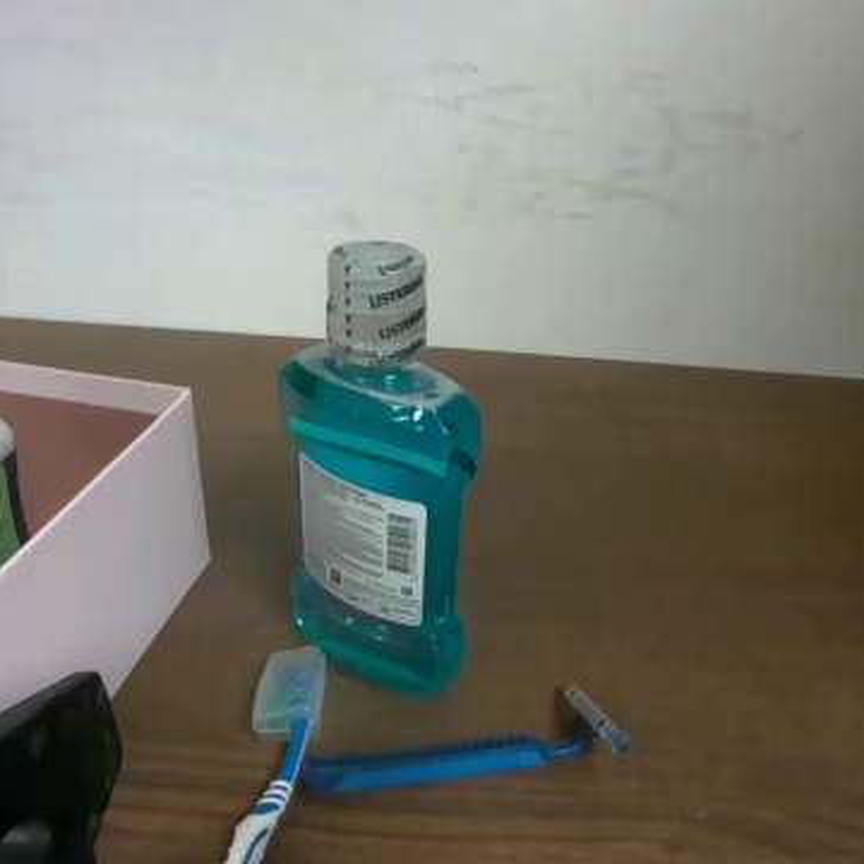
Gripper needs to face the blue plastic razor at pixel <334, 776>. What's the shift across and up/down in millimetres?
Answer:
Left 54 millimetres / down 149 millimetres
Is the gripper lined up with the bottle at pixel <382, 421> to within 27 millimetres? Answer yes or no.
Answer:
No
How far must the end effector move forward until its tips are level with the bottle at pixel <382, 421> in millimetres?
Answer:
157 millimetres
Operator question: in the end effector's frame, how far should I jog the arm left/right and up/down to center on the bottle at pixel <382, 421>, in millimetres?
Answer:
Left 36 millimetres / down 31 millimetres
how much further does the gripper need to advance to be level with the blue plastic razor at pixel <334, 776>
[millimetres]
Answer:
122 millimetres
